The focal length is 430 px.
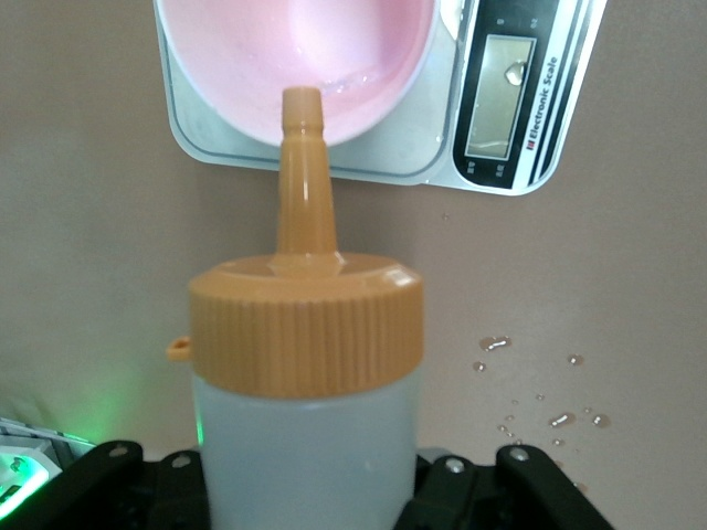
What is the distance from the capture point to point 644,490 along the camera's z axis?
320 millimetres

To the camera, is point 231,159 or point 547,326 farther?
point 547,326

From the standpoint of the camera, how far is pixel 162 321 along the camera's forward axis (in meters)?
0.343

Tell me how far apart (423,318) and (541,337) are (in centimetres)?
7.7

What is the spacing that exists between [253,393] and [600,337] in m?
0.261

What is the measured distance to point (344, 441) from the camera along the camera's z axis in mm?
81

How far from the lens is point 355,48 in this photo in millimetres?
189

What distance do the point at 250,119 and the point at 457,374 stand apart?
0.240 m

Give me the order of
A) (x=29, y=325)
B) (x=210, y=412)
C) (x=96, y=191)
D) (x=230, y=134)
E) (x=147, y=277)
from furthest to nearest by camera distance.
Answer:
(x=29, y=325) → (x=147, y=277) → (x=96, y=191) → (x=230, y=134) → (x=210, y=412)

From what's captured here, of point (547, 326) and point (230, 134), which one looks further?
point (547, 326)

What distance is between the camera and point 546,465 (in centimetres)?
10.3

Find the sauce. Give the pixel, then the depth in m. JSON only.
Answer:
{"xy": [304, 375], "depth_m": 0.074}

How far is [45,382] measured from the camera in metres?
0.417

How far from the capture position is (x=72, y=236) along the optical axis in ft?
1.057

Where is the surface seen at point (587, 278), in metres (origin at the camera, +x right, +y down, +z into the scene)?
(0.138, 0.007, 0.254)

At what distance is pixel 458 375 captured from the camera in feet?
1.007

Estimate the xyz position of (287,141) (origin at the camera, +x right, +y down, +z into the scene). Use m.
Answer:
(-0.018, -0.034, 0.115)

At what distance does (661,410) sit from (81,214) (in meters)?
0.429
